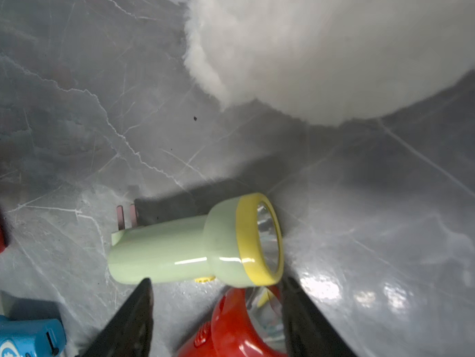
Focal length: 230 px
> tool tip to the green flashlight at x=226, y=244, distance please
24 mm
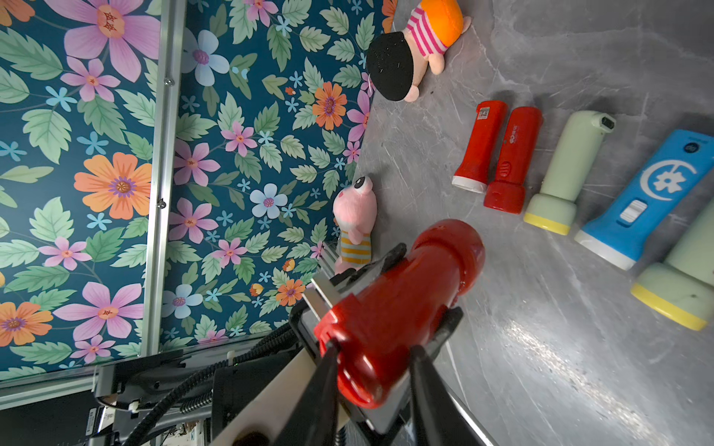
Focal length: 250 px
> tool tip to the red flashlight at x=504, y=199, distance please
275 mm
